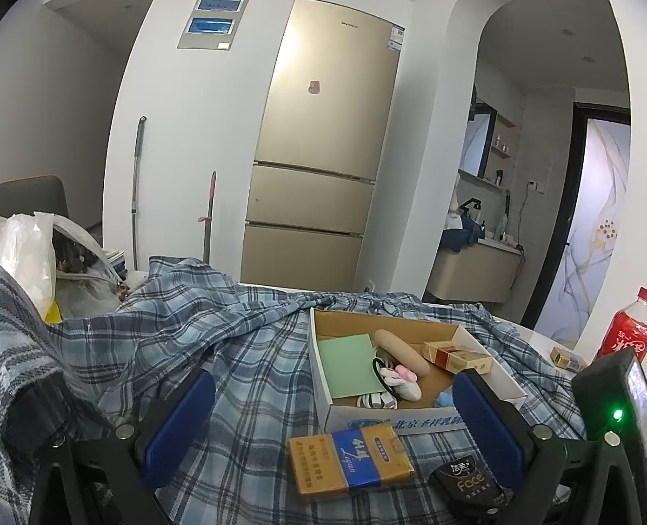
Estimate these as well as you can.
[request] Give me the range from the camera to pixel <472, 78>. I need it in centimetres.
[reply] That's 119.9 centimetres.
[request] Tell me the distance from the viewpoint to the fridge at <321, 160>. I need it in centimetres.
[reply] 112.4 centimetres or so.
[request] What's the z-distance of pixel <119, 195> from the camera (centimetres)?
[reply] Roughly 135.2 centimetres from the viewpoint.
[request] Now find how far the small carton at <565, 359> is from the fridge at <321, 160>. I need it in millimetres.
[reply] My estimate is 1069 millimetres.
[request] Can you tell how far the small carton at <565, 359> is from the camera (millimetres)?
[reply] Roughly 382 millimetres from the viewpoint.
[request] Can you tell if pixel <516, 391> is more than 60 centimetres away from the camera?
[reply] Nope.
